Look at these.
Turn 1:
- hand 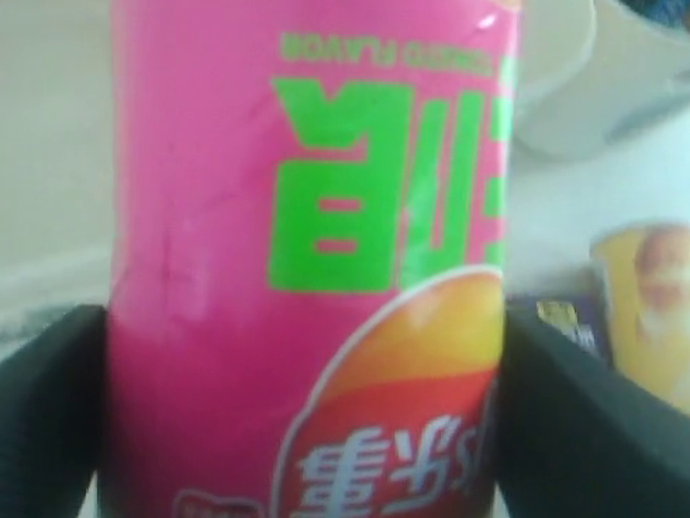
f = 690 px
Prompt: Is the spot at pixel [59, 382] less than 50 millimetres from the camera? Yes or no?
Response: no

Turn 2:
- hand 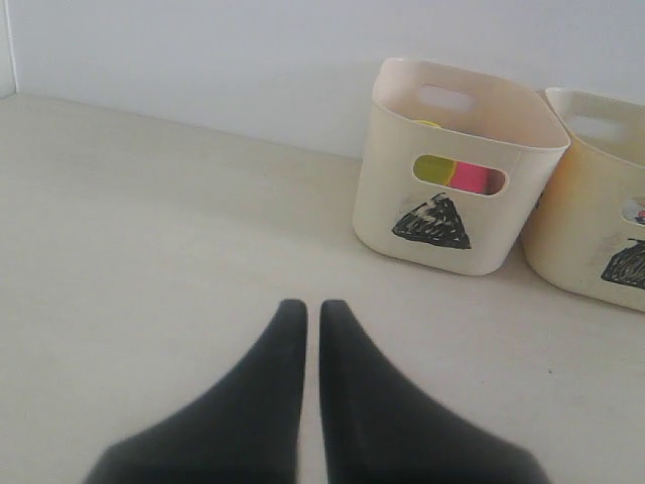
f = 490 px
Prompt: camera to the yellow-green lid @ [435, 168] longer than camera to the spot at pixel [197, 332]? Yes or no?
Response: yes

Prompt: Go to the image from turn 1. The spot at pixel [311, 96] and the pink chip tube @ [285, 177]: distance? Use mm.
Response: 10 millimetres

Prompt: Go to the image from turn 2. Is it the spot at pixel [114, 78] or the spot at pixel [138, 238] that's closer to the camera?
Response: the spot at pixel [138, 238]

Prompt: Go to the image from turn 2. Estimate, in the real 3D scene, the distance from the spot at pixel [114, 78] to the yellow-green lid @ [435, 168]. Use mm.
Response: 455 millimetres

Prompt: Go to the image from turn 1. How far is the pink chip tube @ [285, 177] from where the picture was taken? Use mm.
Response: 81 millimetres

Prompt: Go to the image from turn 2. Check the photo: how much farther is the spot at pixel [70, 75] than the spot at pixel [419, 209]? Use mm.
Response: 217 millimetres

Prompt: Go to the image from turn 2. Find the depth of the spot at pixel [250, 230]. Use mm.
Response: 491 millimetres

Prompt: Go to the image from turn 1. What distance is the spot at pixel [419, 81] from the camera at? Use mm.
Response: 82 millimetres

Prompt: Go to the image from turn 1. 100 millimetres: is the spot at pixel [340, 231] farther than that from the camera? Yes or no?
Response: no

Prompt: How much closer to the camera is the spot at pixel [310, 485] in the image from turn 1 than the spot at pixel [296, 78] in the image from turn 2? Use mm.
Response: 549 millimetres

